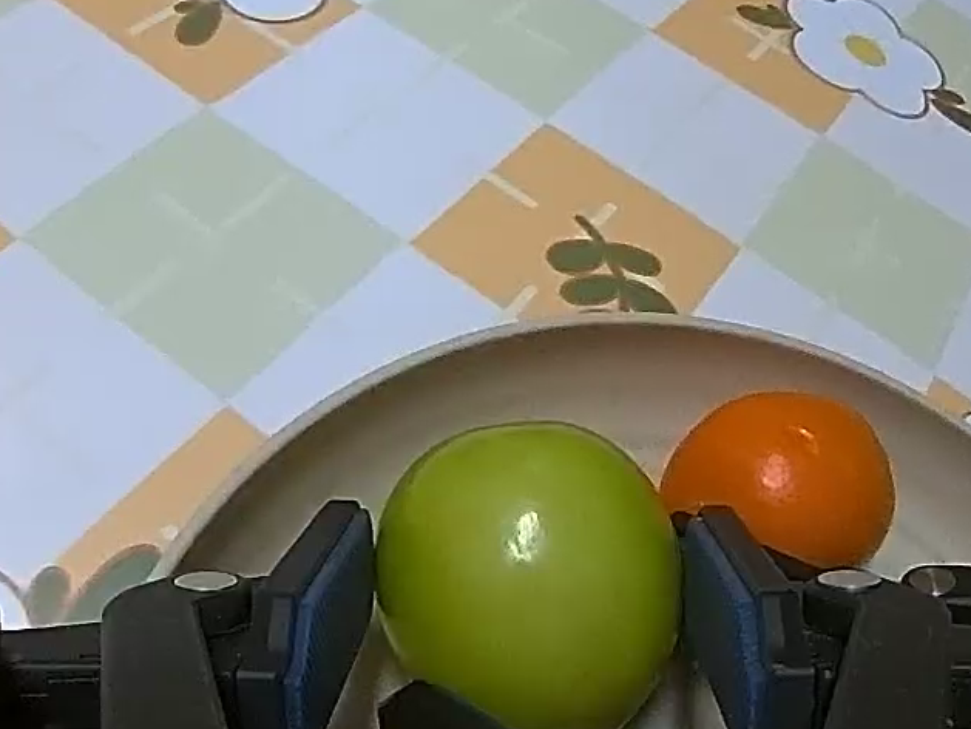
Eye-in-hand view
> Does the round green apple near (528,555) span more than 2 centimetres in width? Yes or no?
yes
> is the round green apple down or up from the plate near (639,382) in the frame
down
> Does the plate near (639,382) need to be pushed right or left to be horizontally centred in the photo?
left
